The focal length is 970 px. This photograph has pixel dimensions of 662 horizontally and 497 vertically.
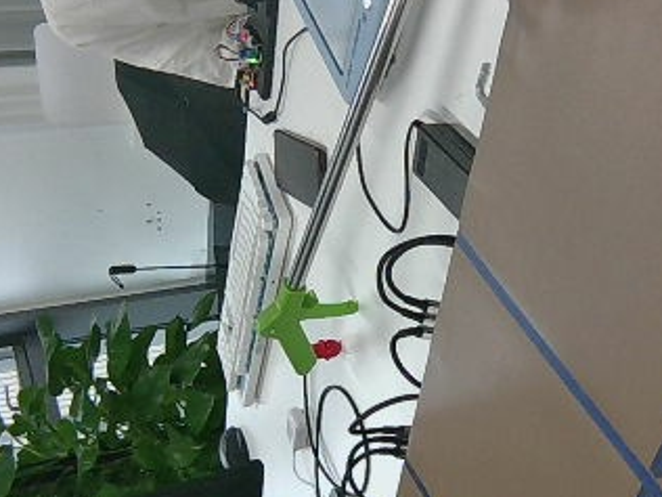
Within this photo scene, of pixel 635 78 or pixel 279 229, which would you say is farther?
pixel 279 229

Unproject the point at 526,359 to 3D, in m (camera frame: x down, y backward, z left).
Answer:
(0.073, -0.629, -0.128)

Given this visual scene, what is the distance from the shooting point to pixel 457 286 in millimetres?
704

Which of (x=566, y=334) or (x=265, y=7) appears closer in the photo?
(x=566, y=334)

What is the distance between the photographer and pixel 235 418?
5.447 feet

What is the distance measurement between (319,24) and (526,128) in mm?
456

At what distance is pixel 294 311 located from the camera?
1.035m

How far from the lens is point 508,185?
0.622 m

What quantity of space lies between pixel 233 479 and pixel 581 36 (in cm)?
64.7

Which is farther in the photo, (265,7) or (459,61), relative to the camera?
(265,7)

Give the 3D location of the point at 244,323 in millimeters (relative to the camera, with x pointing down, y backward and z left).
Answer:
(109, -1417, 125)

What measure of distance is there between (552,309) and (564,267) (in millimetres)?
32

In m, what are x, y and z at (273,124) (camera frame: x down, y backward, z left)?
(-0.159, -1.271, 0.073)

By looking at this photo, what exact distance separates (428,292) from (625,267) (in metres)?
0.362

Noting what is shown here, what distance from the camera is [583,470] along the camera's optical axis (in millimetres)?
586

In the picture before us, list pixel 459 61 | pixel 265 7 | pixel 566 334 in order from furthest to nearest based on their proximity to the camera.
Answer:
pixel 265 7 → pixel 459 61 → pixel 566 334

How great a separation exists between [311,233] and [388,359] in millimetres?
170

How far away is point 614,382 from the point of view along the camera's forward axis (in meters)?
0.545

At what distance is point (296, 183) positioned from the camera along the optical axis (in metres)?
1.194

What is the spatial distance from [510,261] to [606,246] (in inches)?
4.02

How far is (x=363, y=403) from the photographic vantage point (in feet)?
3.641

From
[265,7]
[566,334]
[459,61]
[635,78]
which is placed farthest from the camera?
[265,7]

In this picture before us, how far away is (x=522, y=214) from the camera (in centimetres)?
61.1
